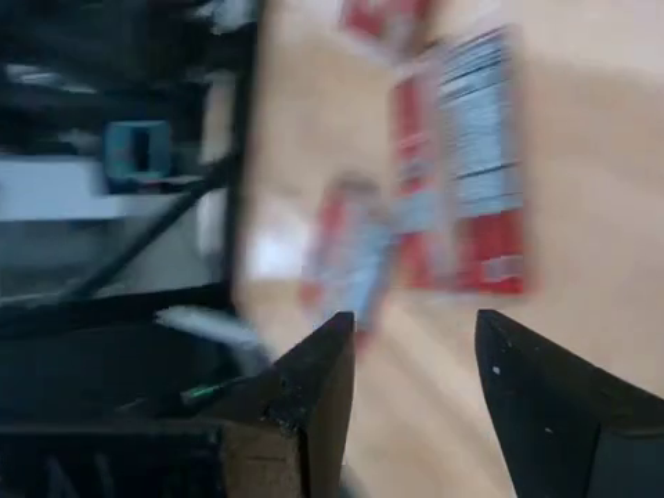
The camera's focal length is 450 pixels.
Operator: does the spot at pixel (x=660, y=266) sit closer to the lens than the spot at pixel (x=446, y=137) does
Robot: Yes
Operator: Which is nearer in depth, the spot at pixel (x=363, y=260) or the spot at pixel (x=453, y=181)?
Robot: The spot at pixel (x=453, y=181)
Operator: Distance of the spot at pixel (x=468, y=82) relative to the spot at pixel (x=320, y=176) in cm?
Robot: 20.5 cm
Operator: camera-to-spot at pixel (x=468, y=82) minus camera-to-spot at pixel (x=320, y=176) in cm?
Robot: -17.5 cm
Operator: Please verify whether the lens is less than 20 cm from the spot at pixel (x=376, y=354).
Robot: No
